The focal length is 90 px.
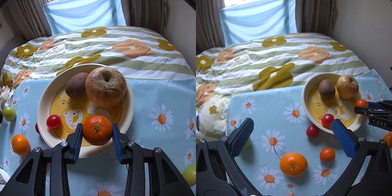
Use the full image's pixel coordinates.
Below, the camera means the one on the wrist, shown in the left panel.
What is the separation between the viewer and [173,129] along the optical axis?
5.40 inches

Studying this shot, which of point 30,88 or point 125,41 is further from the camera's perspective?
point 125,41

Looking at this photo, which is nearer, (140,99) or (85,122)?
(85,122)

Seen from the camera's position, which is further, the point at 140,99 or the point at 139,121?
the point at 140,99

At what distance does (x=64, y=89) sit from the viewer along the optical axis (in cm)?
22.4

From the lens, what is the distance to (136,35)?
663mm

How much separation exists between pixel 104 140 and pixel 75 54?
0.684 m

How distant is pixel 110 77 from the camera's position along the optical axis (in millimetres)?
145

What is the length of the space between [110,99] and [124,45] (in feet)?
2.077

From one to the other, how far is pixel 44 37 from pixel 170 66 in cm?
154.8

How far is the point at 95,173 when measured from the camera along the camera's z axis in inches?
5.04

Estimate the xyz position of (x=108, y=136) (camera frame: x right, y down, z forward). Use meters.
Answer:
(0.012, 0.043, 0.099)

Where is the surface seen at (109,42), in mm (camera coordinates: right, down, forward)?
(94, -450, 645)

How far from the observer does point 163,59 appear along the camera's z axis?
1.504ft

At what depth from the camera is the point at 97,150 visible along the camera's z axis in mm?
121

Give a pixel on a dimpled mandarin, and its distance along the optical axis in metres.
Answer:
(97, 129), 0.098 metres

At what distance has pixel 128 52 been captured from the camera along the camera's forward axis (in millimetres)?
533

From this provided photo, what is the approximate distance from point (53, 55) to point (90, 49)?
352 millimetres
